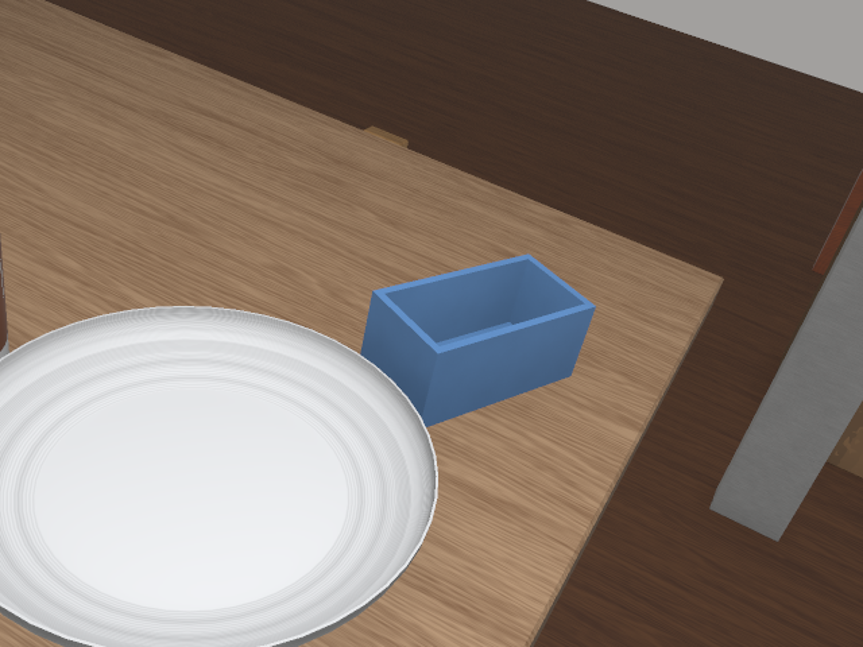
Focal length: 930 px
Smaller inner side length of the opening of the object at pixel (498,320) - 4.7 cm
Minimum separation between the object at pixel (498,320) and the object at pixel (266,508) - 1.2 cm
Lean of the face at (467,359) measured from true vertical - 0°
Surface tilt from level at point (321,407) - 17°
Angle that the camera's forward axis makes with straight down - 56°
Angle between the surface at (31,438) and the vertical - 74°
